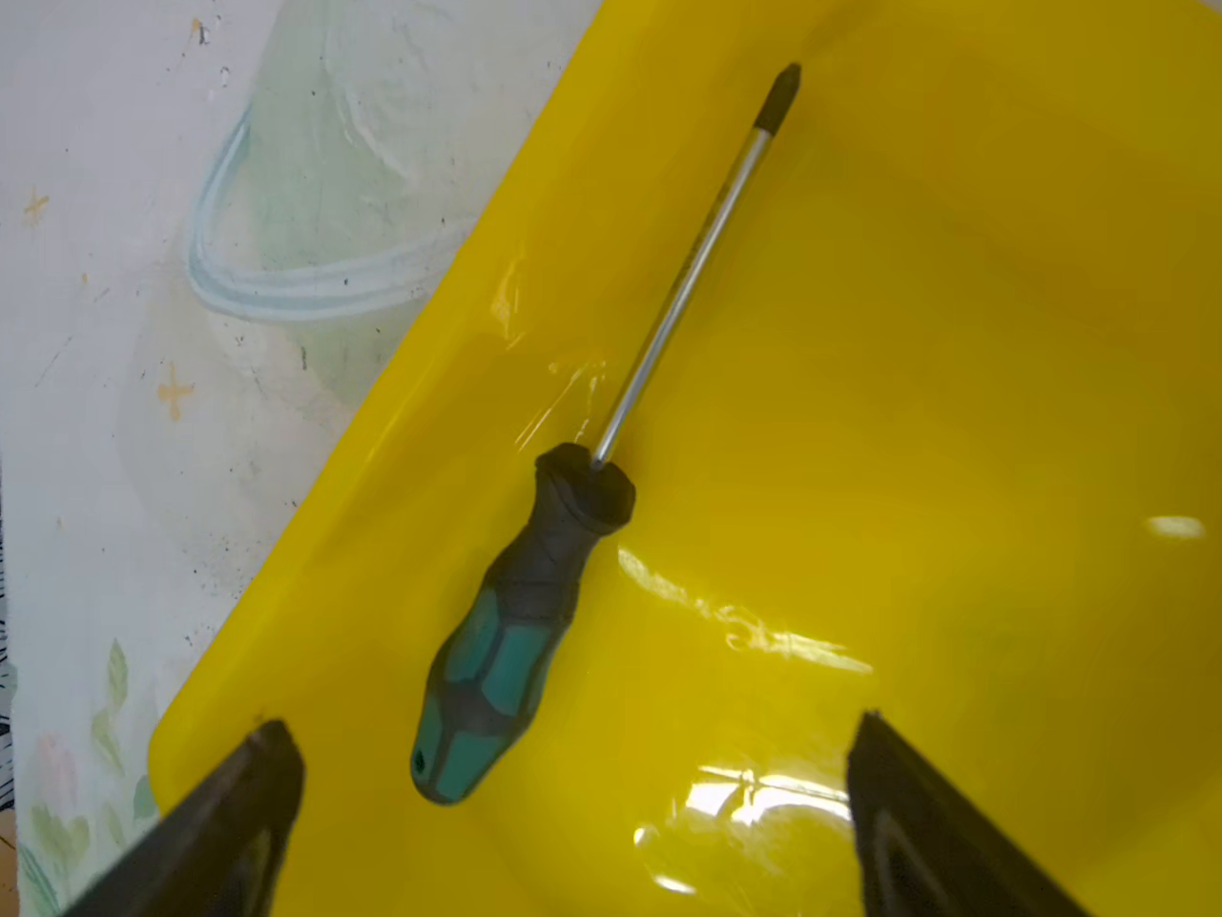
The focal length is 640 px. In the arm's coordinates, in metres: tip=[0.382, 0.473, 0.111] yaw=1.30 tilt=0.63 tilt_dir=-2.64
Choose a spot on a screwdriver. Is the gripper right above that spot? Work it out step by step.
Screwdriver: pixel (488, 671)
Where the gripper would land: (712, 573)
Error right in the image ≈ -0.051 m
Error up in the image ≈ -0.022 m
Image right, in the arm's axes = (cos(yaw), sin(yaw)) = (cos(1.30), sin(1.30)) = (0.267, 0.964)
Image up, in the arm's axes = (-sin(yaw), cos(yaw)) = (-0.964, 0.267)
Move = error right * image right + error up * image up = -0.051 * (0.267, 0.964) + (-0.022) * (-0.964, 0.267) = (0.008, -0.055) m
New position = tip + move = (0.382, 0.473) + (0.008, -0.055) = (0.390, 0.418) m
Length of the move = sqrt(0.008^2 + (-0.055)^2) = 0.056 m
Lined up (within 0.02 m)? 0.056 >= 0.02, so no
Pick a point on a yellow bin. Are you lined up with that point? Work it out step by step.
Yellow bin: pixel (1061, 452)
Where the gripper would land: (712, 573)
Error right in the image ≈ 0.076 m
Error up in the image ≈ 0.034 m
Image right, in the arm's axes = (cos(yaw), sin(yaw)) = (cos(1.30), sin(1.30)) = (0.267, 0.964)
Image up, in the arm's axes = (-sin(yaw), cos(yaw)) = (-0.964, 0.267)
Move = error right * image right + error up * image up = 0.076 * (0.267, 0.964) + 0.034 * (-0.964, 0.267) = (-0.012, 0.082) m
New position = tip + move = (0.382, 0.473) + (-0.012, 0.082) = (0.370, 0.555) m
Length of the move = sqrt((-0.012)^2 + 0.082^2) = 0.083 m
Lined up (within 0.02 m)? 0.083 >= 0.02, so no
